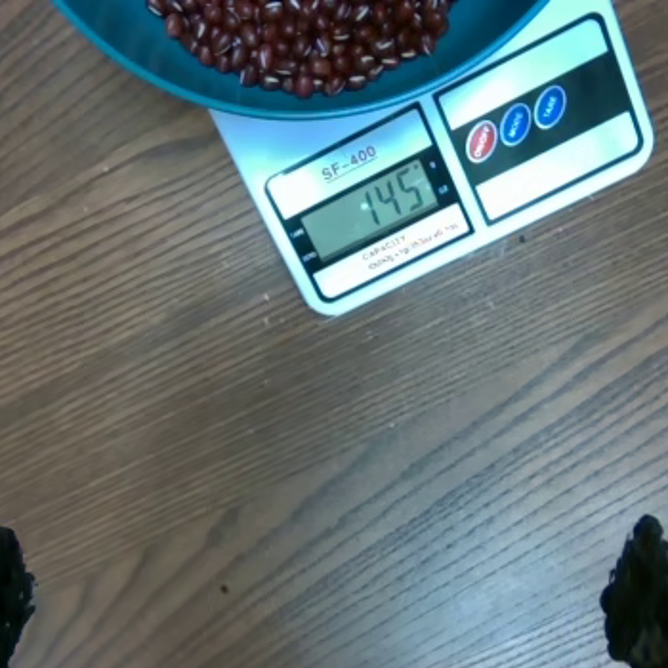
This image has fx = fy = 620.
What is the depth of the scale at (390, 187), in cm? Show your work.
Physical span ≈ 15.5 cm
Edges: (264, 217), (641, 93)
Apparent span = √((641 - 264)² + (217 - 93)²) = 397 px
Distance from the camera = focal length · physical span / apparent span = 620 · 15.5 / 397 = 24.2 cm
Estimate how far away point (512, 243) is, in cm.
26.7
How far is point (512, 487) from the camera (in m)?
0.287
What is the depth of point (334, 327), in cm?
27.6
